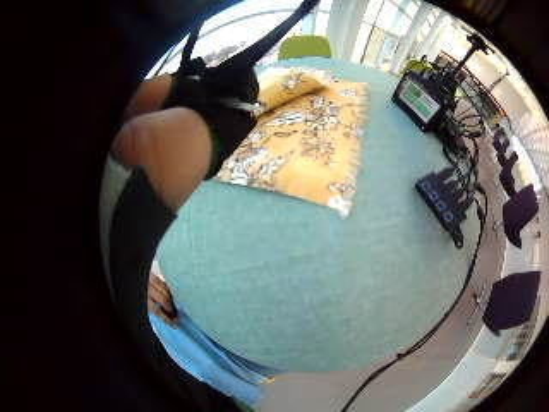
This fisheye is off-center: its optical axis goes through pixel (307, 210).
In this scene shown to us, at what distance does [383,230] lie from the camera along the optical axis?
145mm

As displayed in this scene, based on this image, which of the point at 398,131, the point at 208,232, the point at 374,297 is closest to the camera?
the point at 374,297

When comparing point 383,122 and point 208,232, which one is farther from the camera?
point 383,122

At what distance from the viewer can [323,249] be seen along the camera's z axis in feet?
0.472

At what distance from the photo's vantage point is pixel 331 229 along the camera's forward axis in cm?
14.9

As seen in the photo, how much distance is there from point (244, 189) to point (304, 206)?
0.088m

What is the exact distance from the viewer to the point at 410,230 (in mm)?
142

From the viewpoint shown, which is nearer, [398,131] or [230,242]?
[230,242]

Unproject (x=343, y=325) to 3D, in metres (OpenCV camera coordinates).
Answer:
(0.045, 0.140, 0.120)

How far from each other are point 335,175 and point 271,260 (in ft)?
0.429

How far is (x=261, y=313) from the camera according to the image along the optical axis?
0.408 ft

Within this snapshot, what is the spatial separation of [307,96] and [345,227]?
27.0cm

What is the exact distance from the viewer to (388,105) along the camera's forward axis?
0.211 metres

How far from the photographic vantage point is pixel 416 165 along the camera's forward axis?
16.7cm

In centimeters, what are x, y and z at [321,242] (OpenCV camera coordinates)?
(1.7, 3.7, 14.6)

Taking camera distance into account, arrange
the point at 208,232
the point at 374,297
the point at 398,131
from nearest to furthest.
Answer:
the point at 374,297
the point at 208,232
the point at 398,131

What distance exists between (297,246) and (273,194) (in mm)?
72

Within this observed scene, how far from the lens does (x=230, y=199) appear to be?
16.6 cm

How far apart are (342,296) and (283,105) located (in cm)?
33.1

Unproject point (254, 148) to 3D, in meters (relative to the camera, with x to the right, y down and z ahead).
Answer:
(-0.082, -0.097, 0.182)

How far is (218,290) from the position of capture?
0.131 metres

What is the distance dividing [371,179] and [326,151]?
74 mm

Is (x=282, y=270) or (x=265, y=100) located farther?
(x=265, y=100)
